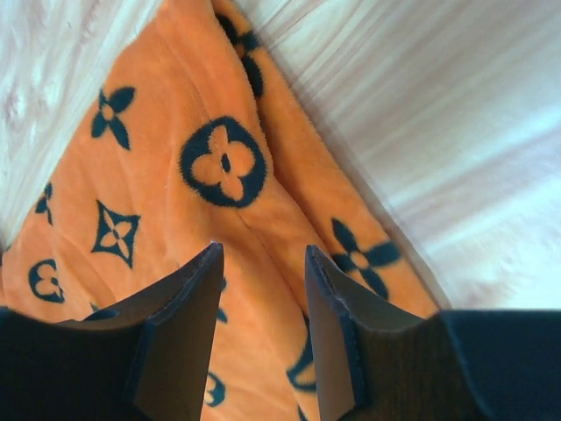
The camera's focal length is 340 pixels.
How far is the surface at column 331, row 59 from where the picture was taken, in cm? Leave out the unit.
17.8

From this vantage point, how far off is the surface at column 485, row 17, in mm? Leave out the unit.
142

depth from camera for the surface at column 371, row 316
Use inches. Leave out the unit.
2.9

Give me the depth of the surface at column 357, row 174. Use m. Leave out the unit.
0.189

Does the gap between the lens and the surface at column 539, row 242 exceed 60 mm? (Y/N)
Y.

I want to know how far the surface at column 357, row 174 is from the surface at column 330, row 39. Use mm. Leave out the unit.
72

